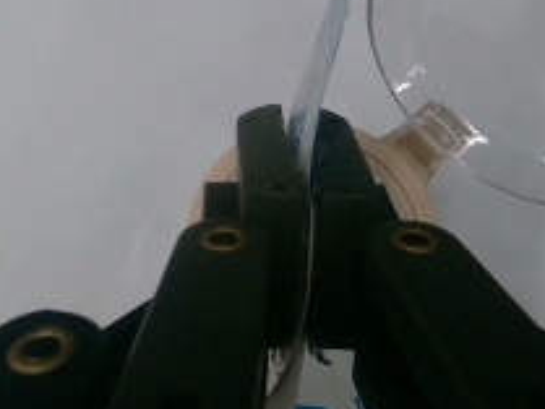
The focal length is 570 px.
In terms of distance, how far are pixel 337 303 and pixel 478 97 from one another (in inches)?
3.70

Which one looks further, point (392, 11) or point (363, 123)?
point (363, 123)

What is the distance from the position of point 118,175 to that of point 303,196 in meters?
0.204

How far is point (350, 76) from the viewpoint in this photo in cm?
28.6

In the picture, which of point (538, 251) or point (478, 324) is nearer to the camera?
point (478, 324)

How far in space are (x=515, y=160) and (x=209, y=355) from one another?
0.416 feet

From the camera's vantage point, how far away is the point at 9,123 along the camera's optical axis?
10.98 inches

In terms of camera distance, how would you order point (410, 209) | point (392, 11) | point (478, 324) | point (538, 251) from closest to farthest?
1. point (478, 324)
2. point (392, 11)
3. point (410, 209)
4. point (538, 251)

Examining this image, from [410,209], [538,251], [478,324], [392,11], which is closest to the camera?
[478,324]

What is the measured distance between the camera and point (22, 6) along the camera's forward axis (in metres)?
0.288

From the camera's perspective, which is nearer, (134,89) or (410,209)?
(410,209)

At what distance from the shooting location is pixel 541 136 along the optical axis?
15.3cm

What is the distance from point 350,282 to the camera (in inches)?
3.55

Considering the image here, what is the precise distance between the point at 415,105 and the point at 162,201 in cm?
14.7

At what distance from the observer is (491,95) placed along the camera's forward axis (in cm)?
15.7

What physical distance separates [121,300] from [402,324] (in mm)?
218

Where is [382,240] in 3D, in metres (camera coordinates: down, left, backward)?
(0.005, -0.015, -0.080)

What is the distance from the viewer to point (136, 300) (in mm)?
267

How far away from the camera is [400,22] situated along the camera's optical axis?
148mm

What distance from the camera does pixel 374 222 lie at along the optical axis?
89 mm

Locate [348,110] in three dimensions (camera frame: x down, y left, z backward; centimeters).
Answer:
(-4.7, -3.8, -28.4)

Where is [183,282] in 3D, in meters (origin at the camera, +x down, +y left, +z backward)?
(0.010, 0.011, -0.071)

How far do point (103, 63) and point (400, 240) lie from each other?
242mm
